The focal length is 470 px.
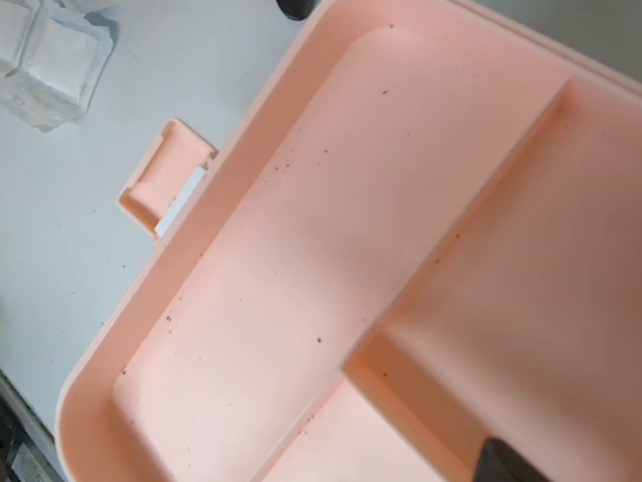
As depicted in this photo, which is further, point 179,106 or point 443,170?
point 179,106

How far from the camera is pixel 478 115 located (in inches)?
6.62

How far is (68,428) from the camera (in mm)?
191

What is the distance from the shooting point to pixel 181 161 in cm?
19.0

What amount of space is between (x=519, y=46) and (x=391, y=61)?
0.146 ft

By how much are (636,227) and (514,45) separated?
2.33 inches

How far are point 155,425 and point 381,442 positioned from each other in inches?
3.70

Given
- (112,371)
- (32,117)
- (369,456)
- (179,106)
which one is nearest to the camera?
(369,456)

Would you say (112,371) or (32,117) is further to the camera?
(32,117)

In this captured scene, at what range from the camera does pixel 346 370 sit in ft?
0.56

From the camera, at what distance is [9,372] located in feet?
1.18

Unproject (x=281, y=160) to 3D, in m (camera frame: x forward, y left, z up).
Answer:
(0.192, 0.017, 0.031)

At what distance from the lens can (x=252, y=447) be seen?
7.24 inches

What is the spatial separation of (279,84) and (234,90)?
0.523 feet

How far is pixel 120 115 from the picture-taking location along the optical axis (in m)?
0.35

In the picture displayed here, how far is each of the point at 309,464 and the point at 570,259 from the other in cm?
10.5

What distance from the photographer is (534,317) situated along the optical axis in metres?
0.16

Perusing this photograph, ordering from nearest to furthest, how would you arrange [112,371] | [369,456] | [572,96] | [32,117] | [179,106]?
[572,96]
[369,456]
[112,371]
[179,106]
[32,117]

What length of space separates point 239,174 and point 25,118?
1.019 feet

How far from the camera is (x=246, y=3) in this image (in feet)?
1.06

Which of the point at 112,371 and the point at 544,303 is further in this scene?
the point at 112,371

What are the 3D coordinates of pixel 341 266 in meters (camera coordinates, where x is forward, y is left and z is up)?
(0.181, -0.006, -0.008)

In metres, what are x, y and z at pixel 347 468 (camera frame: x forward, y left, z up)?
(0.173, -0.007, -0.071)
